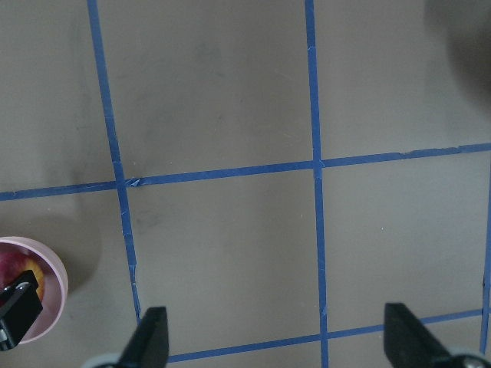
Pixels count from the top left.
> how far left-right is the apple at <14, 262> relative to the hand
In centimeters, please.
26.1 left
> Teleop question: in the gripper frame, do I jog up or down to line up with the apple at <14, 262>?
down
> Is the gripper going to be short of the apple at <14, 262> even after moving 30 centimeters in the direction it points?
no
